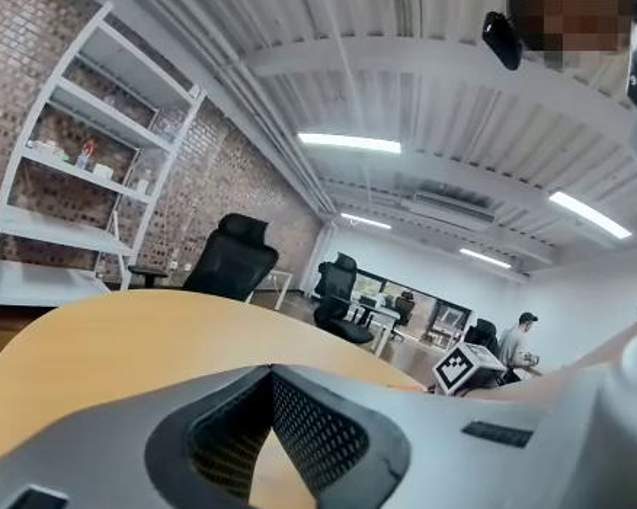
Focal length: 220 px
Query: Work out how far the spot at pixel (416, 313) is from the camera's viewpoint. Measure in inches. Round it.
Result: Around 214 inches.
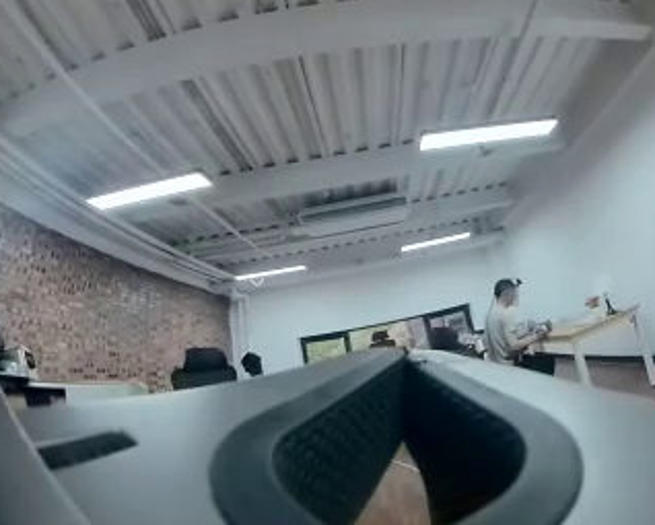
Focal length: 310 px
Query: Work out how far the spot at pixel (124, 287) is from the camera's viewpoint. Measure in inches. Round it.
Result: Around 151 inches.
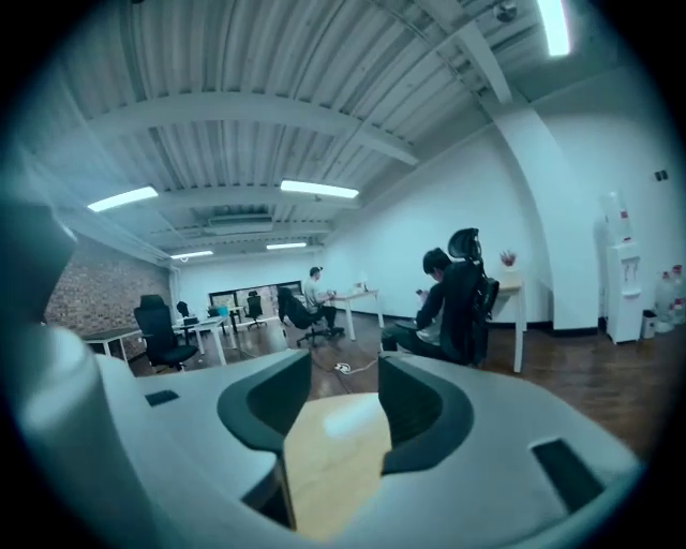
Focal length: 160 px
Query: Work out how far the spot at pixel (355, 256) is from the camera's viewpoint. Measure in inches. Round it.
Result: Around 165 inches.
